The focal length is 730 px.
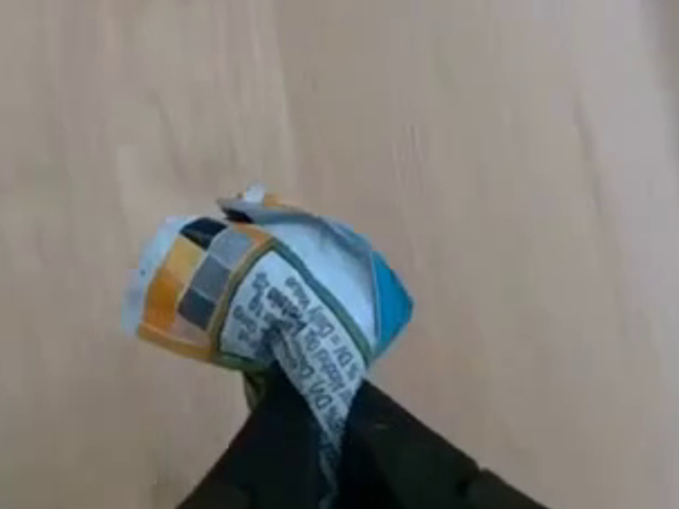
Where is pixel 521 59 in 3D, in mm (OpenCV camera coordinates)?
(54, -59, 229)

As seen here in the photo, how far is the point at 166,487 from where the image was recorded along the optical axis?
0.157 m

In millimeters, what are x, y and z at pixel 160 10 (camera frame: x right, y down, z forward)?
(-47, -63, 185)

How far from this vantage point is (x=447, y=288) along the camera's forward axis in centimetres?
19.9

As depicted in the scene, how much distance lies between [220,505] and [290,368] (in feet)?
0.109

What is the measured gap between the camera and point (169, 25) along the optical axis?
185mm

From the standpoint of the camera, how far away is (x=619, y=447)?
209 millimetres

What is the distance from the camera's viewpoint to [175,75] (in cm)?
18.3

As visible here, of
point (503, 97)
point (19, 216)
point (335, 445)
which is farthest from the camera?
point (503, 97)

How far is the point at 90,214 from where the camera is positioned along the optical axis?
16.5 centimetres

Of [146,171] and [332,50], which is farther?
[332,50]

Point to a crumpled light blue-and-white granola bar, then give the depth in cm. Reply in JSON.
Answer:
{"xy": [270, 306], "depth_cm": 9.8}

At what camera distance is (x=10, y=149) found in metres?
0.161

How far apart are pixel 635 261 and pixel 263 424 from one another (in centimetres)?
17.2

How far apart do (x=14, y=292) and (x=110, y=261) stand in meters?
0.023

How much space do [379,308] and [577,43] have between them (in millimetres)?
166

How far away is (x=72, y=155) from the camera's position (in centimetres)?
16.7

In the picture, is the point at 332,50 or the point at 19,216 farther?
the point at 332,50
